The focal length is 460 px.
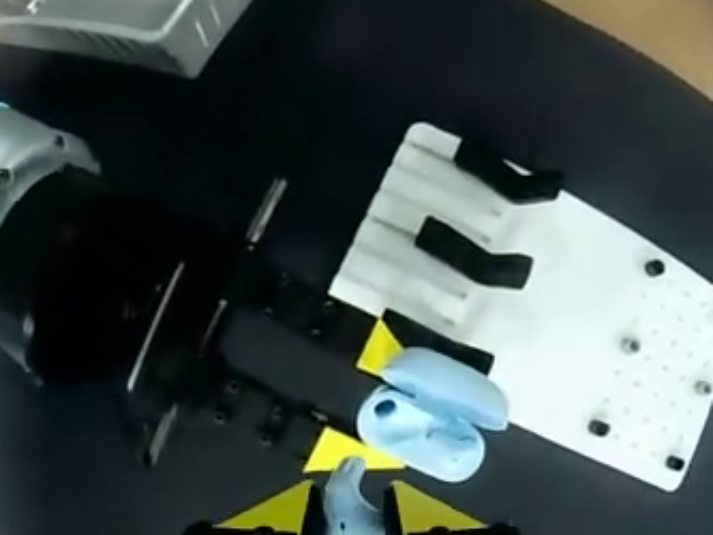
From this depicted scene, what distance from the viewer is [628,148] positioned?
0.300 metres

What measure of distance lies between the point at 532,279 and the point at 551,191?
60mm

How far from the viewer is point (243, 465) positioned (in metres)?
0.270

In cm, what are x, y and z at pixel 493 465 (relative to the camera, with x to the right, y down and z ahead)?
(8.9, 12.6, 26.3)

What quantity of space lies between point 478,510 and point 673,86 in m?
0.391

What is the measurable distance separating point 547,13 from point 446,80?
0.131 meters

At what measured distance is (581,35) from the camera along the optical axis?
1.059 feet

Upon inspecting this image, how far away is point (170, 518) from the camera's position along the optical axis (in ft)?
0.862

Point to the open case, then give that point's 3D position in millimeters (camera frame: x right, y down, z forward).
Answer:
(435, 414), at (28, 52, 155)

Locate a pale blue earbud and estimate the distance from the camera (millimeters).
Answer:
[350, 506], 95 millimeters

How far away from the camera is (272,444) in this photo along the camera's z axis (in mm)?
166

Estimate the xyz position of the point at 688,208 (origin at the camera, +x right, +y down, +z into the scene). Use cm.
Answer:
(26.2, -5.6, 29.0)

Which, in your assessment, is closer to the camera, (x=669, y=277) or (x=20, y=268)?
(x=20, y=268)

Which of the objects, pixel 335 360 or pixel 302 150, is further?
pixel 302 150

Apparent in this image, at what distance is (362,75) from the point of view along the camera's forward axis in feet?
1.039

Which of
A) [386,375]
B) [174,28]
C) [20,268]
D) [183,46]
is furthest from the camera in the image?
[183,46]

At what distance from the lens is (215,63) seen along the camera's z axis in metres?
0.326

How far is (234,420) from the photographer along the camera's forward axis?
0.169 meters

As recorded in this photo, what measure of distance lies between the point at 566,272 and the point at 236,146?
0.243m
